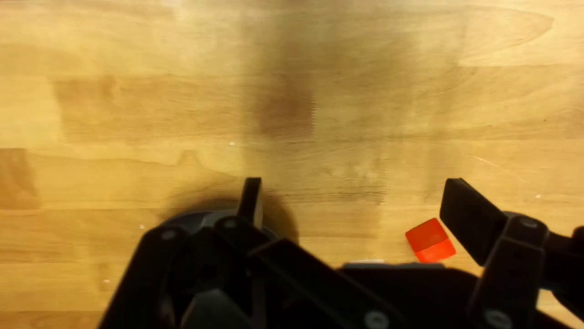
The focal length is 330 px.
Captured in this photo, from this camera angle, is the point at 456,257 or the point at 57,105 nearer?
the point at 57,105

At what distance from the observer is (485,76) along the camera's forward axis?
1.103 feet

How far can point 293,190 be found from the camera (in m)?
0.383

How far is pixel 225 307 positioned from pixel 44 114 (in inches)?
11.76

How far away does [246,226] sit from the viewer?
11.2cm

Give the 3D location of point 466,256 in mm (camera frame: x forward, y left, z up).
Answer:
(403, -208, -108)

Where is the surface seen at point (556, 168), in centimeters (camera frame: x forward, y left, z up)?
(36.2, -28.4, -0.3)

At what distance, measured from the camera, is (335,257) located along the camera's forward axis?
1.333ft

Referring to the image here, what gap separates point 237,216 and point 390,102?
0.895ft

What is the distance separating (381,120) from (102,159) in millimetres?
312

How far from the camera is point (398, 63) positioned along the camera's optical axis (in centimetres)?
33.6

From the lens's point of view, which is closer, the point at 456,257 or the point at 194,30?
the point at 194,30

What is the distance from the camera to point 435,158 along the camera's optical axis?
36.4 cm

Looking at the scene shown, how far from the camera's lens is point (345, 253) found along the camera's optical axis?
404mm

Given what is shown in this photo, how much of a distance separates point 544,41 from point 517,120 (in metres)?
0.078

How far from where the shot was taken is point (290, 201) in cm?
38.8

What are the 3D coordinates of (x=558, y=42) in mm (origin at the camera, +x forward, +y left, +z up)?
(324, -256, 119)

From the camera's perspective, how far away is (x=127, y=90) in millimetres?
353

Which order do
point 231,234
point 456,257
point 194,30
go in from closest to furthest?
point 231,234
point 194,30
point 456,257

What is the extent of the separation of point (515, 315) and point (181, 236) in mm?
89

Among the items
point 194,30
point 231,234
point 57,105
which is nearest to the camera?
point 231,234

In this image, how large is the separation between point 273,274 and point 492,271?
5.5 cm

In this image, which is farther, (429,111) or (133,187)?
(133,187)
